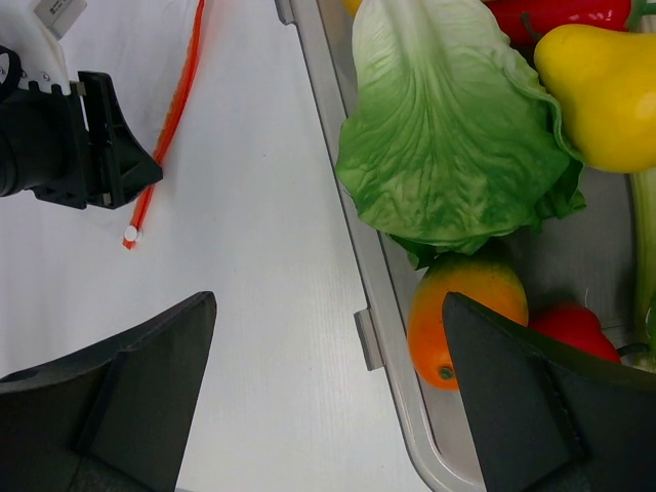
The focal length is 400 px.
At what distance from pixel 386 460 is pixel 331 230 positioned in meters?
0.19

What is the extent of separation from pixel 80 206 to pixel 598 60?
34.0 centimetres

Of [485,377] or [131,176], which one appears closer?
[485,377]

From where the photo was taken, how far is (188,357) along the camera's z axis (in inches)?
4.83

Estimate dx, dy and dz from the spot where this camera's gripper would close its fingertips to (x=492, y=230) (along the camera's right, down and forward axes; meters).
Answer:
(0.082, -0.030, 0.052)

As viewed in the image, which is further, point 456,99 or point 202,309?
point 456,99

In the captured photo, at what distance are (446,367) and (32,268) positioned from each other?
491 mm

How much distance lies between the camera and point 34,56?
257 mm

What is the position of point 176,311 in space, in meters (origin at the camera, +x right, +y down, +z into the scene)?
(-0.048, 0.019, 0.123)

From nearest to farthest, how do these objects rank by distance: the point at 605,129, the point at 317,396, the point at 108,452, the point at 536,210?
the point at 108,452, the point at 605,129, the point at 536,210, the point at 317,396

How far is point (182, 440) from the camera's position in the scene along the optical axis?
0.392 ft

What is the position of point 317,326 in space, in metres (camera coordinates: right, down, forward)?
(-0.013, 0.064, 0.338)

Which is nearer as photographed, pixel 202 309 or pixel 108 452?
pixel 108 452

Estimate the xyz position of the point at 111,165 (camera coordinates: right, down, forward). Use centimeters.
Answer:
(-16.5, -6.3, 29.7)

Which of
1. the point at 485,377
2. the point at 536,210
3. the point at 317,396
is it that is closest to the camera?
the point at 485,377

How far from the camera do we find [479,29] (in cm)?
21.2

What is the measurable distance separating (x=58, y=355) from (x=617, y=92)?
21.65 inches

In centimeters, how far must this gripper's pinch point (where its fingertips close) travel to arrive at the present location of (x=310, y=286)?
19.2

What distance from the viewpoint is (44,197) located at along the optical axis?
310 millimetres

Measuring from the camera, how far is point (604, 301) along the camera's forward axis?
26.3cm

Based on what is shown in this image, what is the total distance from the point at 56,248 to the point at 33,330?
0.10m

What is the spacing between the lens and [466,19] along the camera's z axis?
0.702 feet

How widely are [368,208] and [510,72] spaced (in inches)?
3.96

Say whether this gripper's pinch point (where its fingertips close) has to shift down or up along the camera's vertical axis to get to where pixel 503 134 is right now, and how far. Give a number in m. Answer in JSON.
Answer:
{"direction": "up", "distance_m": 0.077}

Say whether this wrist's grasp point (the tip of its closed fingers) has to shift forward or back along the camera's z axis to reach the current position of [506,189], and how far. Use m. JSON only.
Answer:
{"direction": "forward", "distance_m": 0.048}

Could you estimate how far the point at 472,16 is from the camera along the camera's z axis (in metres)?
0.21

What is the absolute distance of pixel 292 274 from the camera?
346 millimetres
